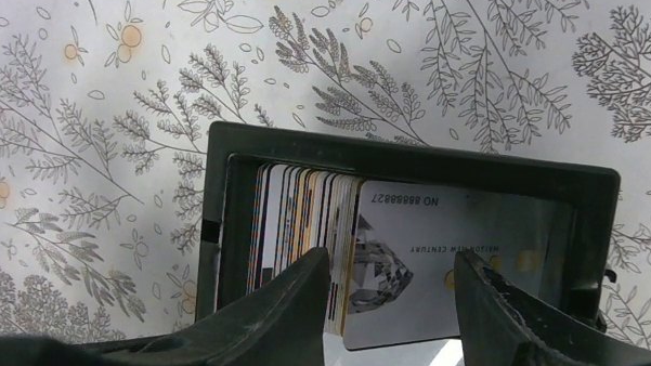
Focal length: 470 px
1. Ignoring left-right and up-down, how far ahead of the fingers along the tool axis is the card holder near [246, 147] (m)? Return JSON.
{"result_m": 0.024}
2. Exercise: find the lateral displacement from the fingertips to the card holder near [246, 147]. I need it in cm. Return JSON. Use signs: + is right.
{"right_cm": -4.5}
